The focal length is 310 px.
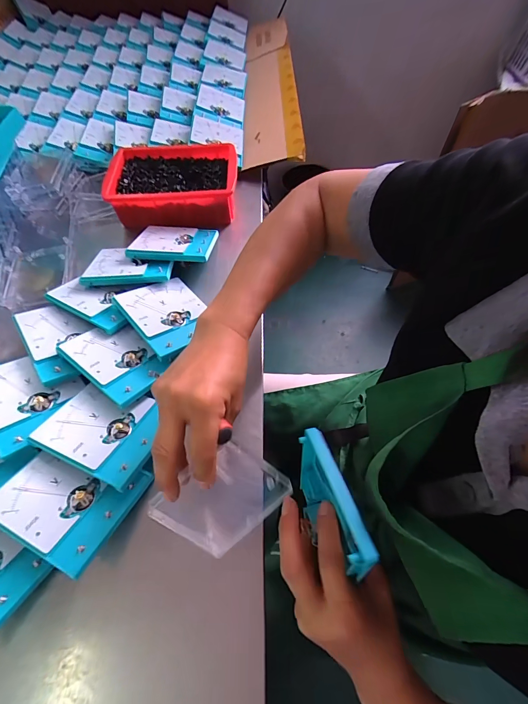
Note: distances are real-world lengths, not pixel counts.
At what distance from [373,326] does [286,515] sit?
3.864ft

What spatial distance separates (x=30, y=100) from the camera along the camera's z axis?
0.627 m

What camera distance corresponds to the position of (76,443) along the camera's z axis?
0.305 metres

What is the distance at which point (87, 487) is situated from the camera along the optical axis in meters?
0.301

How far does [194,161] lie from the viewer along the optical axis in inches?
20.69

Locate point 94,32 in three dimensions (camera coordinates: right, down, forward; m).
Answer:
(-0.414, -0.782, 0.757)

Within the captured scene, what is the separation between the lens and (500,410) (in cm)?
17.9

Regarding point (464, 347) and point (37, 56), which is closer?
point (464, 347)

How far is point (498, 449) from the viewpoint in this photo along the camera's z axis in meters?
0.177

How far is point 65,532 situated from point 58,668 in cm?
10.4

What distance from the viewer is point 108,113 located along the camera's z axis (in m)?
0.604

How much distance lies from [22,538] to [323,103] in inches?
53.52

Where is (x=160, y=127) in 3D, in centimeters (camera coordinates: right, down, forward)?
(-19.2, -41.5, 57.3)

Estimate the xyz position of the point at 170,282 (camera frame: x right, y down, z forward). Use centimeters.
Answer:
(-12.7, -9.4, 42.1)

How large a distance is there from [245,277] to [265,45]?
88.8cm

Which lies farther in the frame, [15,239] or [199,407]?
[15,239]

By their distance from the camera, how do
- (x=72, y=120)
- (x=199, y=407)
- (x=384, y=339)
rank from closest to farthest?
1. (x=199, y=407)
2. (x=72, y=120)
3. (x=384, y=339)

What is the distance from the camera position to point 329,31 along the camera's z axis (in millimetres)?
733

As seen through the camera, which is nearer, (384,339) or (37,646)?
(37,646)

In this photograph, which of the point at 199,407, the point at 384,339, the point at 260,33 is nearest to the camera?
the point at 199,407

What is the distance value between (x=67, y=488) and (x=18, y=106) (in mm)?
773

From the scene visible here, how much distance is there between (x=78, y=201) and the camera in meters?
0.506

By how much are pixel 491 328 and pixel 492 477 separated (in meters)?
0.094
